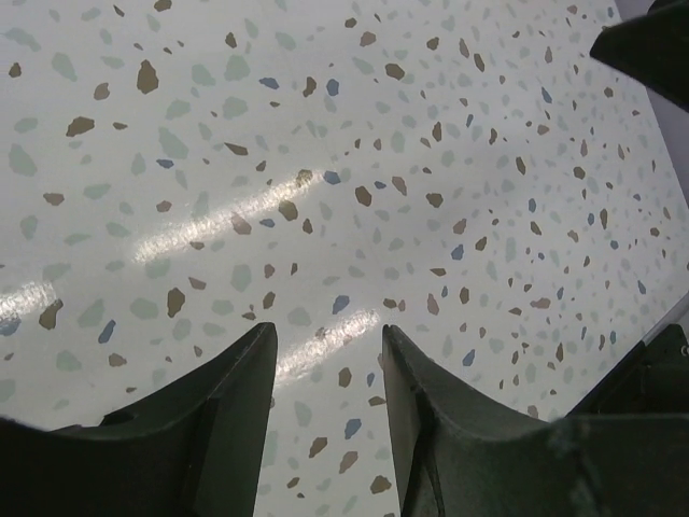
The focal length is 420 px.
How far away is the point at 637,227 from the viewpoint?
546 millimetres

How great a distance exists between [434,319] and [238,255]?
0.618 ft

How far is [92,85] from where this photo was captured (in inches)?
11.24

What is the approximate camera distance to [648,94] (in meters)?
0.591

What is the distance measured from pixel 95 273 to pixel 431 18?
1.270 feet

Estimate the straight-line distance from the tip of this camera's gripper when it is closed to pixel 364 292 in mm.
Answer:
216

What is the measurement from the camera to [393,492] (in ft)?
1.174

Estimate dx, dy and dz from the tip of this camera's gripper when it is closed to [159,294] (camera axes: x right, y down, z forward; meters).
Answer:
(-0.126, -0.002, 0.145)

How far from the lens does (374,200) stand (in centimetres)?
37.5

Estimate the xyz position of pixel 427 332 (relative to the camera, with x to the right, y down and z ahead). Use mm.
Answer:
(71, 65, 388)

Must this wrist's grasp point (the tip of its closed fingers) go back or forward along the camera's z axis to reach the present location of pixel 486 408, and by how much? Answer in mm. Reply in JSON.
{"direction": "back", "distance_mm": 72}

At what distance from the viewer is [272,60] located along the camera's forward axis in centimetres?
34.5

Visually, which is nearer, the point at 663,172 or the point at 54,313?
the point at 54,313

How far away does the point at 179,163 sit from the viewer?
1.004ft

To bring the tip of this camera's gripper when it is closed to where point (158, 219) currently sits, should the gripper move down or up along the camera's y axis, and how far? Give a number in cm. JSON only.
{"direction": "up", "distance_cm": 5.5}

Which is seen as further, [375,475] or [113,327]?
[375,475]

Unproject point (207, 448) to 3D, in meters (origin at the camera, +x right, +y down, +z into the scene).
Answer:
(-0.025, 0.033, 0.073)

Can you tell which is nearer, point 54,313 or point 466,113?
point 54,313

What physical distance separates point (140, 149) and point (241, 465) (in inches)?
10.49

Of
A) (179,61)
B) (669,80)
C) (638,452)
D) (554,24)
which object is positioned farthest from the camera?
(554,24)

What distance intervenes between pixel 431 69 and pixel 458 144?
7.9cm

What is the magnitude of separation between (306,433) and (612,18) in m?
0.649

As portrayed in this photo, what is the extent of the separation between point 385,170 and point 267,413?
11.50 inches

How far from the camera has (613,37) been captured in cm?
20.7

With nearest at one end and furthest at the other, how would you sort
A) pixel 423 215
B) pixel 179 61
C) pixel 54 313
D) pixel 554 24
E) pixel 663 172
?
pixel 54 313, pixel 179 61, pixel 423 215, pixel 554 24, pixel 663 172

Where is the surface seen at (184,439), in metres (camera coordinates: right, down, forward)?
(-0.025, 0.027, 0.063)

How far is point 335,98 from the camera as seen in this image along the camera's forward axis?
367 millimetres
